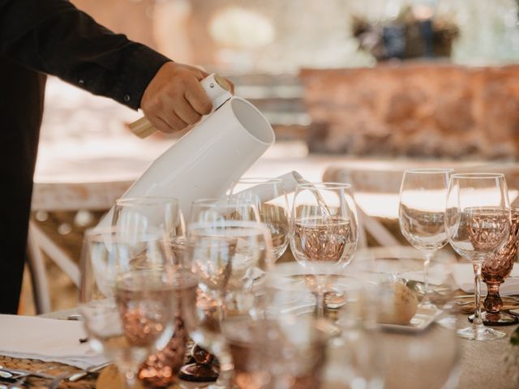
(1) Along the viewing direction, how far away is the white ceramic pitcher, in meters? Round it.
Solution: 1.5
